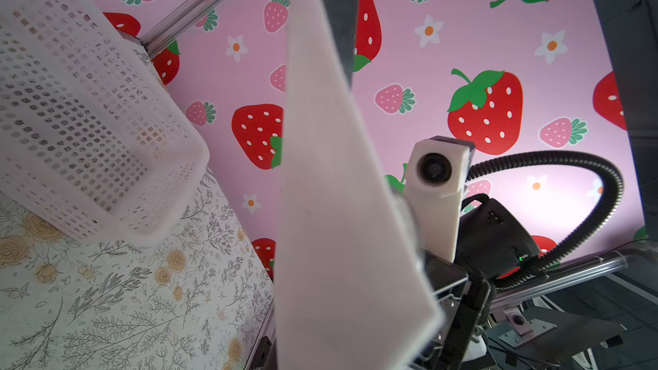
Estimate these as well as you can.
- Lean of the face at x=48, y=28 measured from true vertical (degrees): 14
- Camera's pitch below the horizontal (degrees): 8
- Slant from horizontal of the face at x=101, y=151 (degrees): 1
